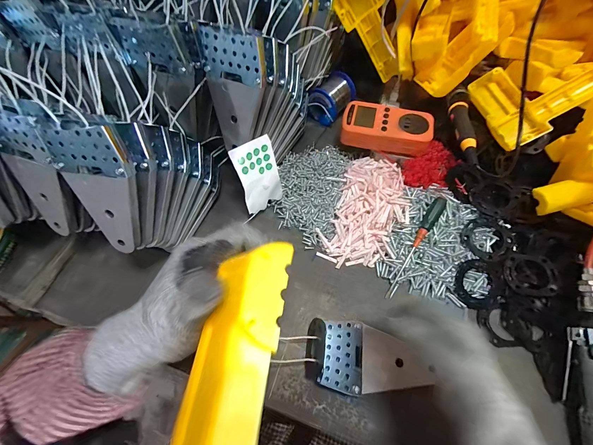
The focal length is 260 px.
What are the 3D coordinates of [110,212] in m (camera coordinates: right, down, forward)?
(-0.185, -0.010, 0.262)

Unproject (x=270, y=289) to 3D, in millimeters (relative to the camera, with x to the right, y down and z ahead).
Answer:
(-14, 37, 144)

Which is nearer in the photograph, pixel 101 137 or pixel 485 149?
pixel 101 137

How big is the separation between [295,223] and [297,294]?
0.324 feet

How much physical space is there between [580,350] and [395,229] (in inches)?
8.59

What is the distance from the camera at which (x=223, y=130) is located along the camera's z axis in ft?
1.062

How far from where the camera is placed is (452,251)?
34.0 cm

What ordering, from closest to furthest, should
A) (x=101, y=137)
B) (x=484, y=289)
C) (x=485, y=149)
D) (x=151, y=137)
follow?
1. (x=101, y=137)
2. (x=151, y=137)
3. (x=484, y=289)
4. (x=485, y=149)

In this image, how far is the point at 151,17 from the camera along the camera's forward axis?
0.260 m

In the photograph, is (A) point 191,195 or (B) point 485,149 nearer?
(A) point 191,195

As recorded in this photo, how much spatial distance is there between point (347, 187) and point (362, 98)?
0.227m

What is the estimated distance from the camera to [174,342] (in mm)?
170

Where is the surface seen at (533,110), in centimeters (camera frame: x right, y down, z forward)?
(31.3, -14.8, 34.6)

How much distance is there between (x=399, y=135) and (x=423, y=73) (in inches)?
4.28

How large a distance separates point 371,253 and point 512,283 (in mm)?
168

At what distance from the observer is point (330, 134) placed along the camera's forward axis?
45.9cm

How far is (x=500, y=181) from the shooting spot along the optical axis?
0.347m

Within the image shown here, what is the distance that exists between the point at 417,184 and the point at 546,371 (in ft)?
0.836

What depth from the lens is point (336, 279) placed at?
344 millimetres

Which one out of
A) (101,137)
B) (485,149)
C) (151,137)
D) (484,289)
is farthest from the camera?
(485,149)

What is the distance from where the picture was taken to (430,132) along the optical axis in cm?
37.3

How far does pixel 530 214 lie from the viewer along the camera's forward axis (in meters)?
0.336

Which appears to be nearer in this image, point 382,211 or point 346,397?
point 346,397
